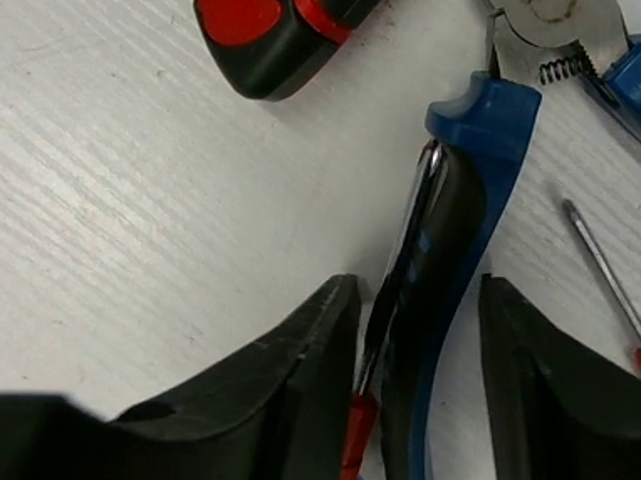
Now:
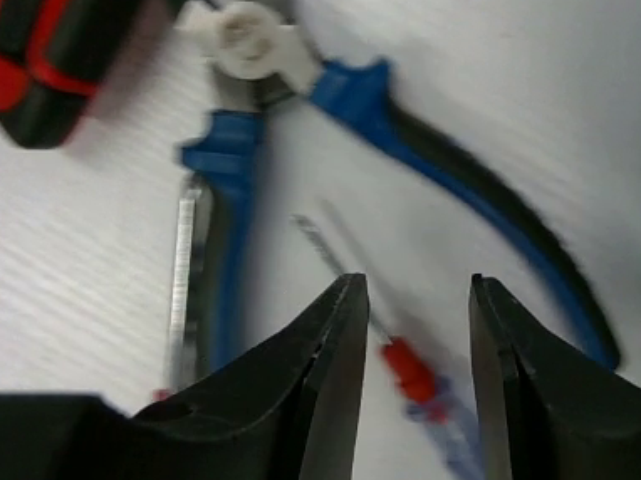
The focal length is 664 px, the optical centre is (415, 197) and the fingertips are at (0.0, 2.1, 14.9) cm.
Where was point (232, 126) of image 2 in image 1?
[503, 98]
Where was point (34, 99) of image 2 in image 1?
[281, 39]
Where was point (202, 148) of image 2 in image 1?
[463, 119]
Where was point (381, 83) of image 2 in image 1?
out of view
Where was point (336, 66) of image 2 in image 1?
out of view
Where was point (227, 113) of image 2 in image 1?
[500, 81]
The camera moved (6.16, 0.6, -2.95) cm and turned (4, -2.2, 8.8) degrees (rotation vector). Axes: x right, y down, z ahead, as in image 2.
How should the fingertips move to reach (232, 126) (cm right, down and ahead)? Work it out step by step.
Match in image 1: (503, 98)
Lens distortion: small
Corrected for the turn = (503, 98) rotated by (-4, 2.2, -8.8) degrees = (515, 130)
Shift in x = 515 - 232 = 283 px
Pixels from centre = 515 - 415 = 100 px
Depth = (focal length × move right - pixels from centre × move ahead) / shift = (664 × 6.16 - 100 × (-2.95)) / 283 = (4090.24 - (-295)) / 283 = 4385.24 / 283 = 15.5 cm
Right of the camera = (x - centre x) × depth / focal length = (232 - 415) × 15.5 / 664 = -4.3 cm
Down from the camera = (y - centre y) × depth / focal length = (126 - 197) × 15.5 / 664 = -1.7 cm
Offset = (right, down, depth) - fingertips = (-4.3, -1.7, 15.5) - (0.0, 2.1, 14.9) = (-4.3, -3.8, 0.6) cm
If I closed now, would that point be between the fingertips? no
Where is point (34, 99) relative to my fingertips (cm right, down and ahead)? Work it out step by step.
Match in image 1: (281, 39)
Lens distortion: small
Corrected for the turn = (281, 39) rotated by (-4, 2.2, -8.8) degrees = (290, 108)
Shift in x = 290 - 34 = 256 px
Pixels from centre = 290 - 415 = -125 px
Depth = (focal length × move right - pixels from centre × move ahead) / shift = (664 × 6.16 - (-125) × (-2.95)) / 256 = (4090.24 - 368.75) / 256 = 3721.49 / 256 = 14.5 cm
Right of the camera = (x - centre x) × depth / focal length = (34 - 415) × 14.5 / 664 = -8.3 cm
Down from the camera = (y - centre y) × depth / focal length = (99 - 197) × 14.5 / 664 = -2.1 cm
Offset = (right, down, depth) - fingertips = (-8.3, -2.1, 14.5) - (0.0, 2.1, 14.9) = (-8.3, -4.2, -0.4) cm
If I closed now, would that point be between the fingertips? no
